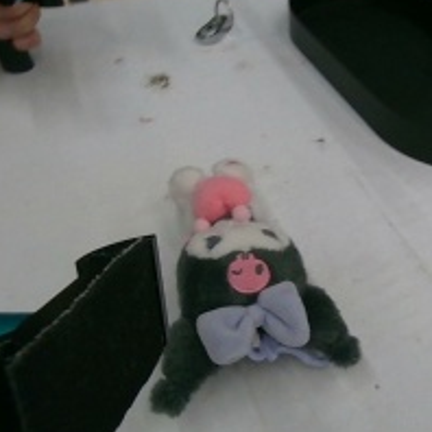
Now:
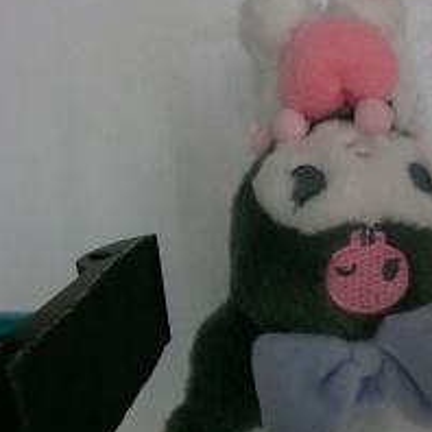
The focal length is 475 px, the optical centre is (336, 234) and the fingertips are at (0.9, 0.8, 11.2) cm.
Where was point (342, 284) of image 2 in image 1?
[236, 278]
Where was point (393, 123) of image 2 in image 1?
[252, 216]
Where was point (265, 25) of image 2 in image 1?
[182, 186]
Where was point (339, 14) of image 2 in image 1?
[218, 175]
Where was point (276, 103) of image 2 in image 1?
[192, 218]
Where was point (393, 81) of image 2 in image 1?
[248, 197]
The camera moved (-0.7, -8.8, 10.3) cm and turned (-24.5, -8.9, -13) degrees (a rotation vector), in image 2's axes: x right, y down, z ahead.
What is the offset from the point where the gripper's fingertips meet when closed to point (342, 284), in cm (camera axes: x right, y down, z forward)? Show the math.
Same point in image 1: (236, 278)
Lens distortion: small
Without the rotation = (236, 278) rotated by (24.5, 8.9, 13) degrees = (324, 54)
Disparity in y = 54 − 284 = -230 px
Pixels from centre = 54 − 234 = -180 px
Depth = (focal length × move down − pixels from centre × move ahead) / disparity = (475 × (-8.8) − (-180) × 10.3) / (-230) = (-4180 − (-1854)) / (-230) = -2326 / (-230) = 10.1 cm
Right of the camera = (x − centre x) × depth / focal length = (342 − 336) × 10.1 / 475 = 0.1 cm
Down from the camera = (y − centre y) × depth / focal length = (284 − 234) × 10.1 / 475 = 1.1 cm
Offset = (right, down, depth) − fingertips = (0.1, 1.1, 10.1) − (0.9, 0.8, 11.2) = (-0.8, 0.3, -1.1) cm
If I closed now, would that point be between the fingertips? yes
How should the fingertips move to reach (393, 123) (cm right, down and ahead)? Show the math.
Same point in image 1: (252, 216)
Lens distortion: small
Without the rotation = (252, 216) rotated by (24.5, 8.9, 13) degrees = (353, -14)
Disparity in y = -14 − 123 = -137 px
Pixels from centre = -14 − 234 = -248 px
Depth = (focal length × move down − pixels from centre × move ahead) / disparity = (475 × (-8.8) − (-248) × 10.3) / (-137) = (-4180 − (-2554.4)) / (-137) = -1625.6 / (-137) = 11.9 cm
Right of the camera = (x − centre x) × depth / focal length = (393 − 336) × 11.9 / 475 = 1.4 cm
Down from the camera = (y − centre y) × depth / focal length = (123 − 234) × 11.9 / 475 = -2.8 cm
Offset = (right, down, depth) − fingertips = (1.4, -2.8, 11.9) − (0.9, 0.8, 11.2) = (0.5, -3.6, 0.7) cm
If I closed now, would that point be between the fingertips? no
